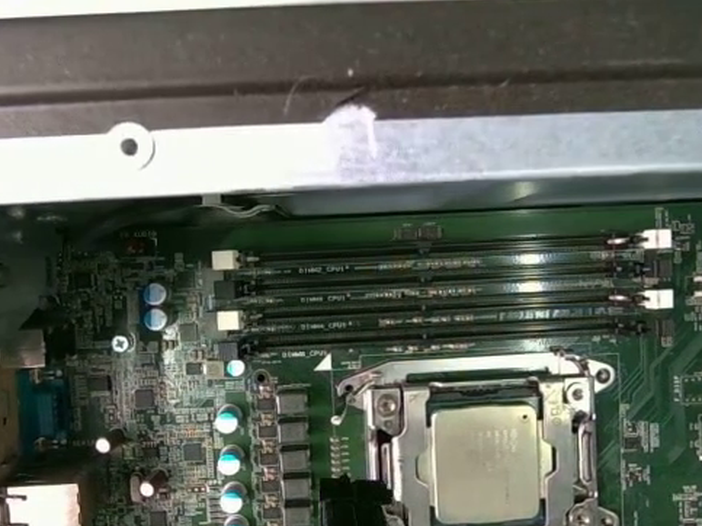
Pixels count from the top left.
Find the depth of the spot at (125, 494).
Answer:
approx. 20.3 cm
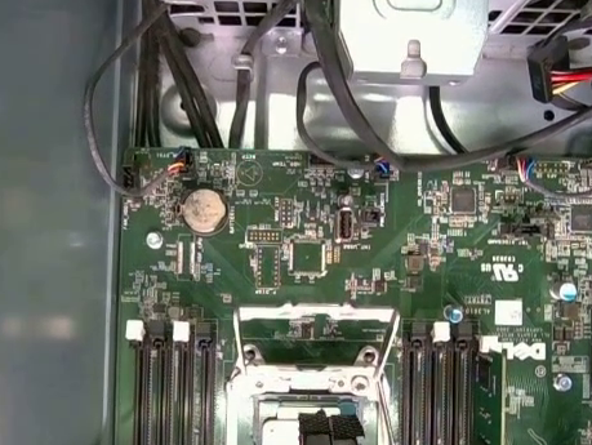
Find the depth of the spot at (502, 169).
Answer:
approx. 24.5 cm
